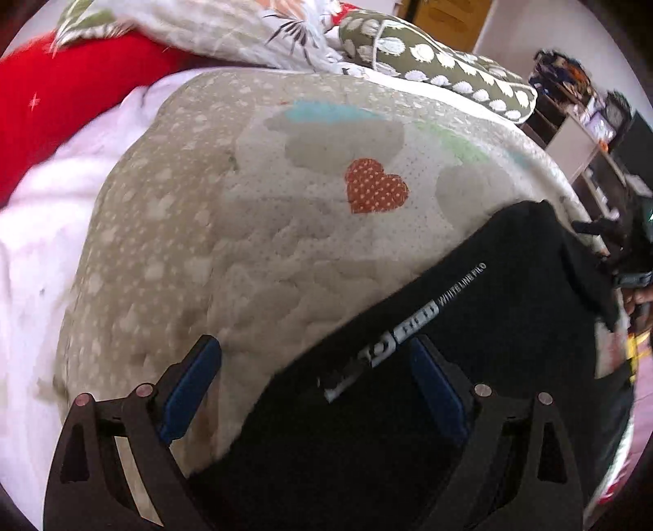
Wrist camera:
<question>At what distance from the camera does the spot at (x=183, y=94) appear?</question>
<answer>Roughly 19.8 cm</answer>
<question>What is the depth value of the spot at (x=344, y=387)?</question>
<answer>Roughly 10.1 cm</answer>
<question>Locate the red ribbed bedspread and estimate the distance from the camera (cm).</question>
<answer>Not in the image</answer>
